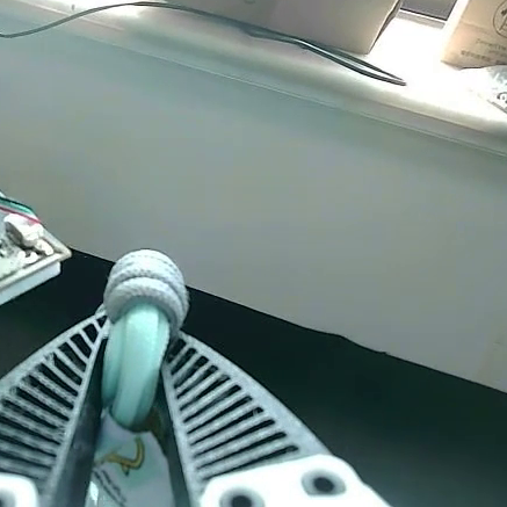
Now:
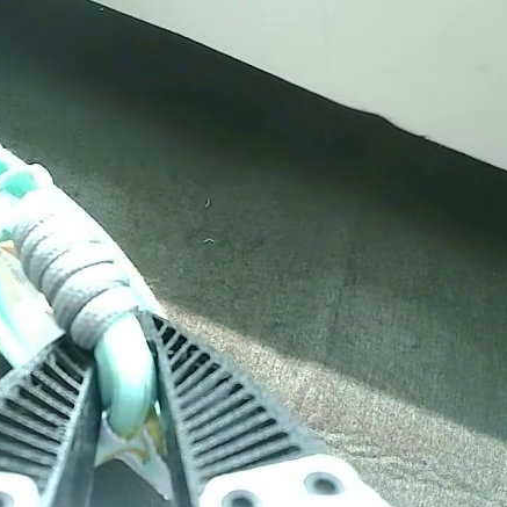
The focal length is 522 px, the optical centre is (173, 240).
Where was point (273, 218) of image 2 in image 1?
hidden
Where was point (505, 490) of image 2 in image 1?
out of view
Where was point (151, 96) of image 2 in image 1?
hidden
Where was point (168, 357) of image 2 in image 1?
on the gripper
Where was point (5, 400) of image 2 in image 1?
on the gripper
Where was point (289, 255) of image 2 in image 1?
hidden
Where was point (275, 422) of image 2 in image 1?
on the gripper
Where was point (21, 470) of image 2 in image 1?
on the gripper
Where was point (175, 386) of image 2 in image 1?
on the gripper
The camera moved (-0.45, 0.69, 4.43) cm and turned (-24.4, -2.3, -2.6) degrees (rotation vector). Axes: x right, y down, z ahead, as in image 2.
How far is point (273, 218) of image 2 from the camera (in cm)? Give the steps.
Same point in image 1: hidden, so can't triangulate
Depth by eye: about 41.3 cm
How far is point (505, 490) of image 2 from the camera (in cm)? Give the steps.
Same point in image 1: out of view, so can't triangulate
Depth by eye: about 34.1 cm
